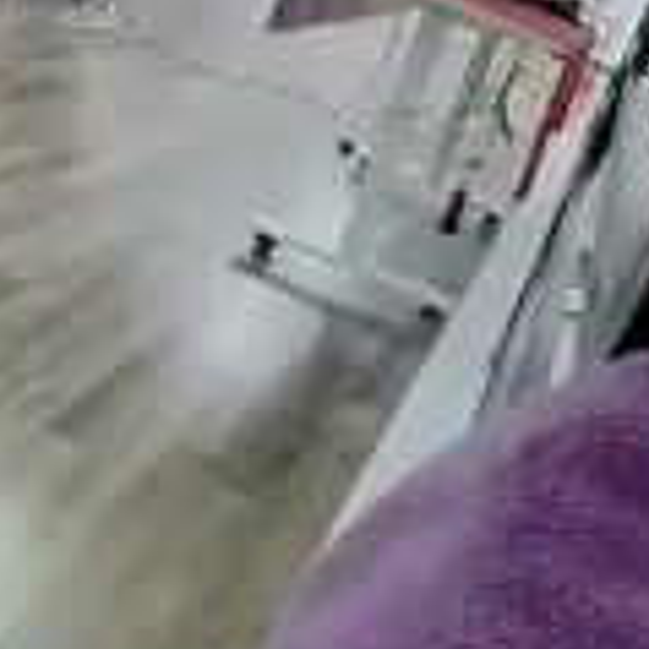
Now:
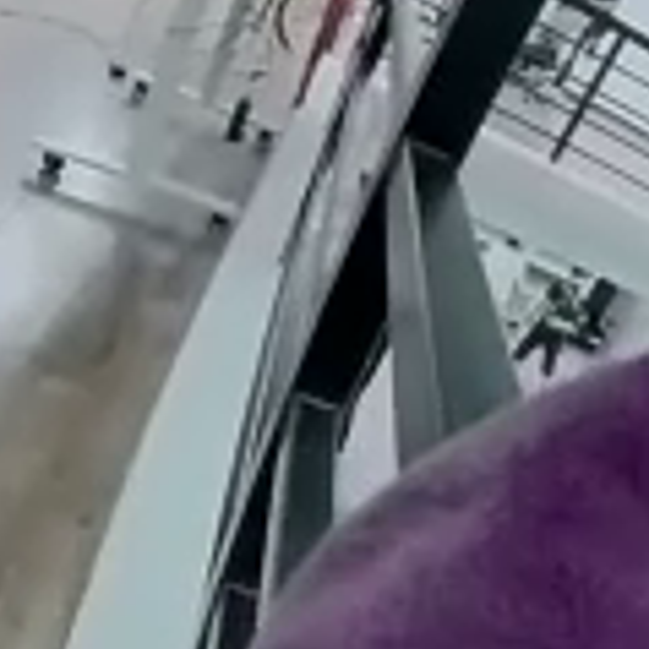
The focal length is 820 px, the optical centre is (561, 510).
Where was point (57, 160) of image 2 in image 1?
[268, 240]
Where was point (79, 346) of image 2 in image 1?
[259, 453]
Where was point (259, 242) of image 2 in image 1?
[469, 339]
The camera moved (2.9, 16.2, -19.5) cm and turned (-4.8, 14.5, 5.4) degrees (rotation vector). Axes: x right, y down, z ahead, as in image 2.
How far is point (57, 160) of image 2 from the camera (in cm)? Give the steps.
In image 1: (268, 240)
Lens distortion: too large to triangulate
Depth by eye ≈ 186.1 cm
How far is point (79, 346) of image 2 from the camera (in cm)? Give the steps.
In image 1: (259, 453)
Lens distortion: too large to triangulate
Depth by eye ≈ 140.8 cm
